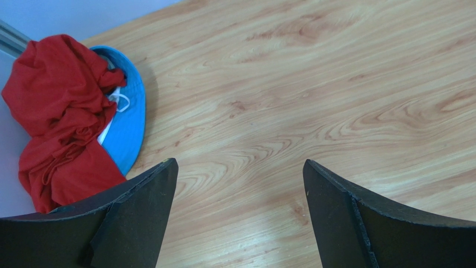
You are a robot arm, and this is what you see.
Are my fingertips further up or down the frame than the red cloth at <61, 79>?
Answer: down
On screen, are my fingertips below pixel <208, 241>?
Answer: no
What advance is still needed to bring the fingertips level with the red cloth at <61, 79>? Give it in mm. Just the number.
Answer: 183
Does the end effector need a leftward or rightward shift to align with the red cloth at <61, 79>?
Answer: left
